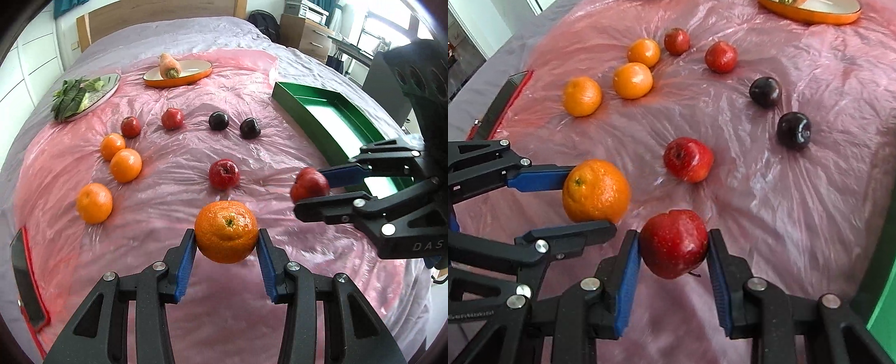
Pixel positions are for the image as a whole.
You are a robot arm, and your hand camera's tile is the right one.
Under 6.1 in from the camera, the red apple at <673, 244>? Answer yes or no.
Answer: yes
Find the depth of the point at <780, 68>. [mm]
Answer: 208 mm
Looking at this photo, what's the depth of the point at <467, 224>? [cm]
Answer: 24 cm
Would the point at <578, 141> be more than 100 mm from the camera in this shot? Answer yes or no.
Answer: yes
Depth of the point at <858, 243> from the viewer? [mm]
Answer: 133 mm
